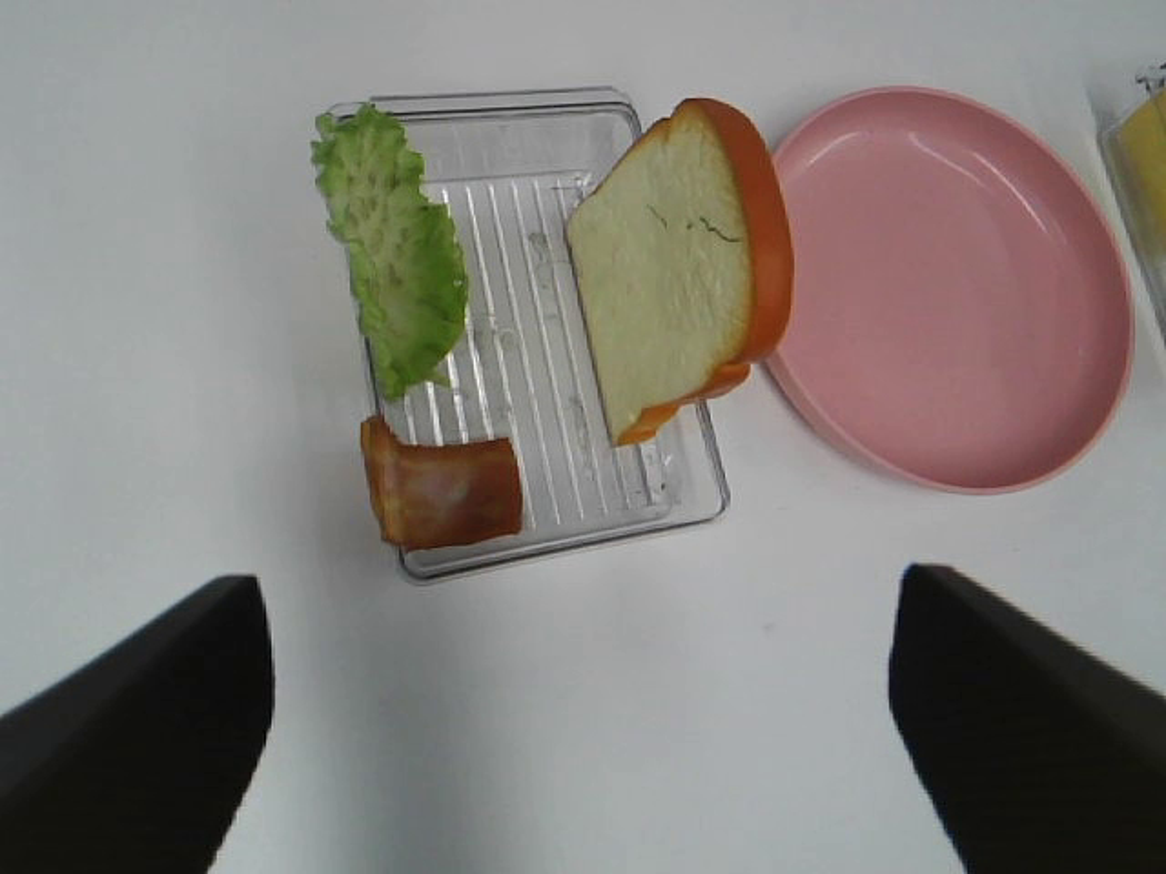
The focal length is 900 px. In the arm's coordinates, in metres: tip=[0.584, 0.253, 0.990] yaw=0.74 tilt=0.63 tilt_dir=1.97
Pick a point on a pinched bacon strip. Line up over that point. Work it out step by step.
Pinched bacon strip: pixel (439, 496)
Going straight down, the gripper lands at: (413, 612)
Offset right in the picture ~ 0.008 m
Offset up in the picture ~ 0.047 m
Picture right, in the arm's axes = (cos(yaw), sin(yaw)) = (cos(0.74), sin(0.74)) = (0.738, 0.674)
Picture up, in the arm's axes = (-sin(yaw), cos(yaw)) = (-0.674, 0.738)
Move = offset right * picture right + offset up * picture up = 0.008 * (0.738, 0.674) + 0.047 * (-0.674, 0.738) = (-0.026, 0.040) m
New position = tip + move = (0.584, 0.253) + (-0.026, 0.040) = (0.558, 0.293) m
Length of the move = sqrt((-0.026)**2 + 0.040**2) = 0.048 m
Already lined up (within 0.02 m)? 0.048 >= 0.02, so no
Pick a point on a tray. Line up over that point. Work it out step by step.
Tray: pixel (516, 159)
Going straight down, the gripper lands at: (413, 612)
Offset right in the picture ~ 0.037 m
Offset up in the picture ~ 0.210 m
Picture right, in the arm's axes = (cos(yaw), sin(yaw)) = (cos(0.74), sin(0.74)) = (0.738, 0.674)
Picture up, in the arm's axes = (-sin(yaw), cos(yaw)) = (-0.674, 0.738)
Move = offset right * picture right + offset up * picture up = 0.037 * (0.738, 0.674) + 0.210 * (-0.674, 0.738) = (-0.114, 0.180) m
New position = tip + move = (0.584, 0.253) + (-0.114, 0.180) = (0.470, 0.433) m
Length of the move = sqrt((-0.114)**2 + 0.180**2) = 0.213 m
Already lined up (within 0.02 m)? 0.213 >= 0.02, so no
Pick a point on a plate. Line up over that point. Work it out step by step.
Plate: pixel (957, 346)
Going straight down, the gripper lands at: (413, 612)
Offset right in the picture ~ 0.266 m
Offset up in the picture ~ 0.136 m
Picture right, in the arm's axes = (cos(yaw), sin(yaw)) = (cos(0.74), sin(0.74)) = (0.738, 0.674)
Picture up, in the arm's axes = (-sin(yaw), cos(yaw)) = (-0.674, 0.738)
Move = offset right * picture right + offset up * picture up = 0.266 * (0.738, 0.674) + 0.136 * (-0.674, 0.738) = (0.105, 0.280) m
New position = tip + move = (0.584, 0.253) + (0.105, 0.280) = (0.689, 0.533) m
Length of the move = sqrt(0.105**2 + 0.280**2) = 0.299 m
Already lined up (within 0.02 m)? 0.299 >= 0.02, so no
